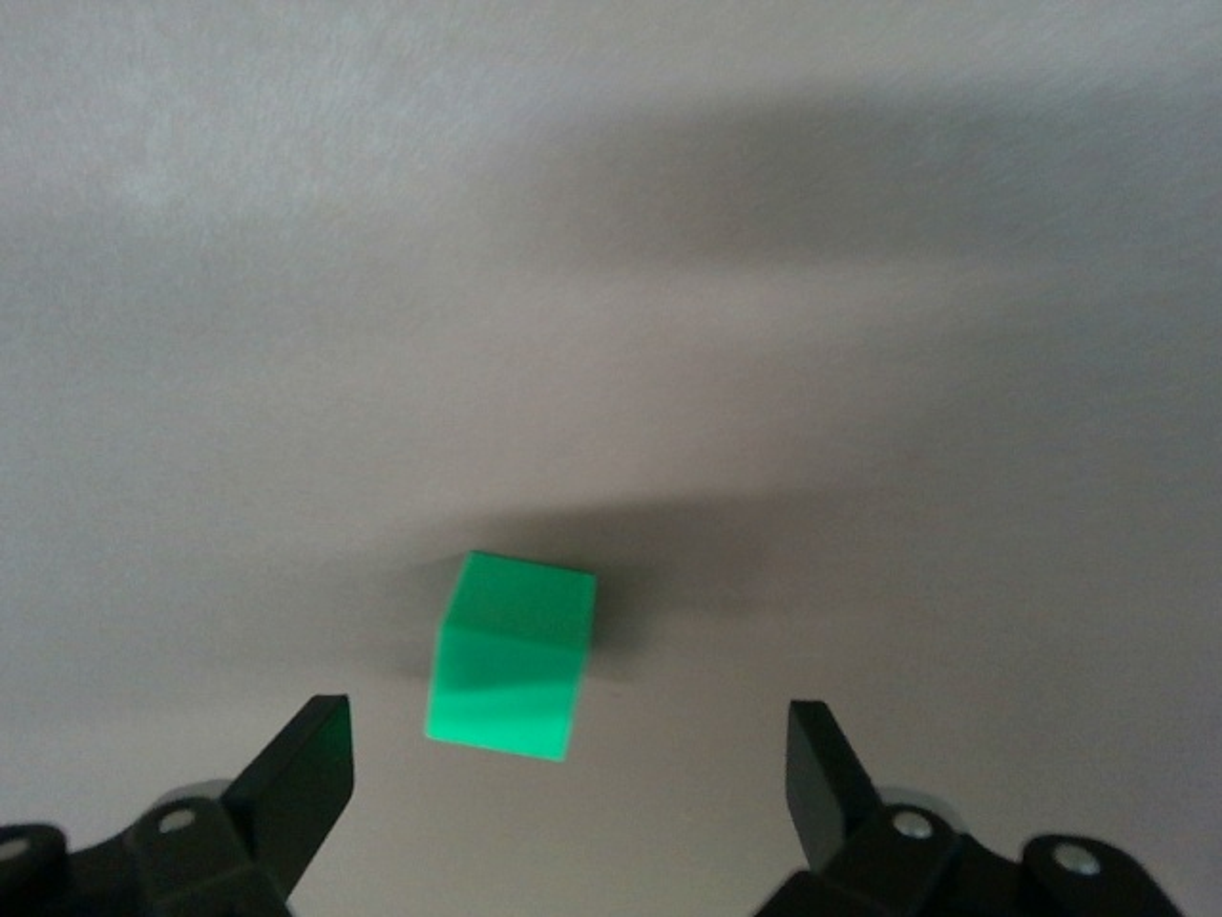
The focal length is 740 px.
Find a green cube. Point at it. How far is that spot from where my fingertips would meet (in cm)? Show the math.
Where the fingertips would meet: at (570, 746), depth ≈ 16.4 cm
Green cube: at (512, 656), depth ≈ 16.8 cm
Ahead = object depth − fingertip depth = 16.8 − 16.4 = 0.4 cm
Right of the fingertips ≈ -1.3 cm
Down from the fingertips ≈ -1.9 cm
Distance = √(ahead² + right² + down²) = √(0.4² + (-1.3)² + (-1.9)²) = 2.3 cm
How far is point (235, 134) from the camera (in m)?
0.156
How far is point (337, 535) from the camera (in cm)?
19.3
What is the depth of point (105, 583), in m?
0.201
